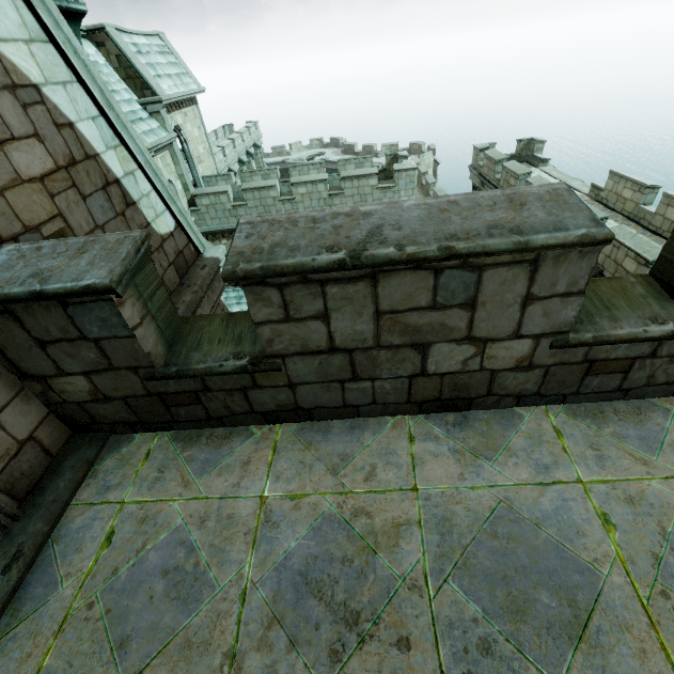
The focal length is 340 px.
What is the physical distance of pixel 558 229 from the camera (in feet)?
6.85

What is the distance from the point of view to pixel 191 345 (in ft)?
9.66

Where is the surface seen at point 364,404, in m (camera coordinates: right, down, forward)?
(0.25, 0.60, 3.05)

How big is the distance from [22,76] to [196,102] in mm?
23569

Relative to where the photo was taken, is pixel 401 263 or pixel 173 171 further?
pixel 173 171

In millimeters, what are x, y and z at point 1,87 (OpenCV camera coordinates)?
(-2881, -2149, 2962)

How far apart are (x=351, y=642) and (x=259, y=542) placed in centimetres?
86

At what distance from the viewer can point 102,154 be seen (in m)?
4.09

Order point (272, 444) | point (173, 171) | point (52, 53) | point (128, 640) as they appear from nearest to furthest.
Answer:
point (128, 640)
point (272, 444)
point (52, 53)
point (173, 171)

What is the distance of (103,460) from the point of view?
10.3 ft

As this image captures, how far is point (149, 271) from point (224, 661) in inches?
105

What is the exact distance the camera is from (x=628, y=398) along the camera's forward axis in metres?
2.98

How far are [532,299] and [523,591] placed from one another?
1.83 metres

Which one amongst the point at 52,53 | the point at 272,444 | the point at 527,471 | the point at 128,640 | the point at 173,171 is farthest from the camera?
the point at 173,171

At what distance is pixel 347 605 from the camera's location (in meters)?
2.10

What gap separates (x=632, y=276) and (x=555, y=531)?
2.18 meters

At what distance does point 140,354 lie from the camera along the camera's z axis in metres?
2.69

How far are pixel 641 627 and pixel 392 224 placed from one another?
8.97 feet

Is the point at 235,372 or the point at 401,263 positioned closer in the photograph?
the point at 401,263

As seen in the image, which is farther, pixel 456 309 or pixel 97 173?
pixel 97 173

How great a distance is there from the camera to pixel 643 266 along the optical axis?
971cm

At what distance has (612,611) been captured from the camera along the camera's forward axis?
6.35 feet

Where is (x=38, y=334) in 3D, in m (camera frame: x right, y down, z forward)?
(-2.23, -0.02, 2.57)
